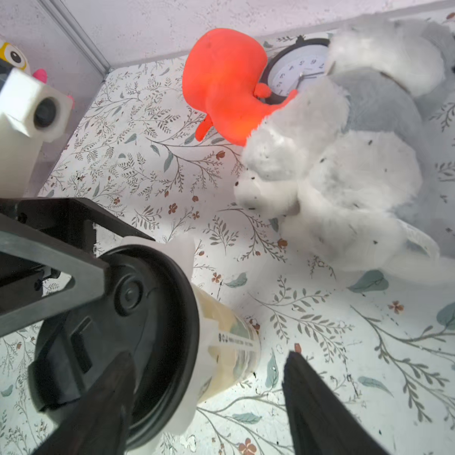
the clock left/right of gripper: Right
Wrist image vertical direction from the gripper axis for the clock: Up
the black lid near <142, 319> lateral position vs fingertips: Left: 3.1 centimeters
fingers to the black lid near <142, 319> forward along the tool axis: 2.2 centimeters
